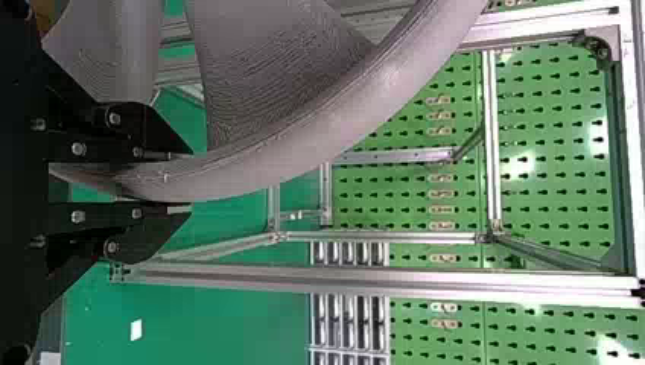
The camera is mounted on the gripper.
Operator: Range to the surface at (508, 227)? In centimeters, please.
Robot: 99.4cm
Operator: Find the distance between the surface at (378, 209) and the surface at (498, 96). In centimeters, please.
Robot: 51.2cm
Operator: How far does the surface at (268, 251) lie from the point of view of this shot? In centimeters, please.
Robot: 69.8cm
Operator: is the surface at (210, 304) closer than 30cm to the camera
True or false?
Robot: false
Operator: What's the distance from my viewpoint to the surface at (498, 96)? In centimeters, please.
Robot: 101.3cm
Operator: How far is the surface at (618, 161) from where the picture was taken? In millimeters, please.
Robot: 224mm
